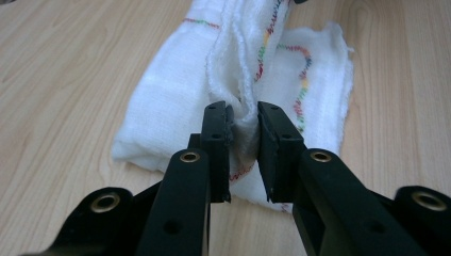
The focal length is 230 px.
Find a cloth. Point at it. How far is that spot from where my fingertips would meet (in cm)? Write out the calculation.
Where the fingertips would meet: at (235, 118), depth ≈ 10.8 cm
Cloth: at (195, 76), depth ≈ 15.2 cm
Forward = object depth − fingertip depth = 15.2 − 10.8 = 4.4 cm
Right of the fingertips ≈ -2.5 cm
Down from the fingertips ≈ -2.9 cm
Total distance = √(forward² + right² + down²) = √(4.4² + (-2.5)² + (-2.9)²) = 5.8 cm
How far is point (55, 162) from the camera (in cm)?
16.5
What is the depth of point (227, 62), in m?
0.12
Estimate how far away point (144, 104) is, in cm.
14.8
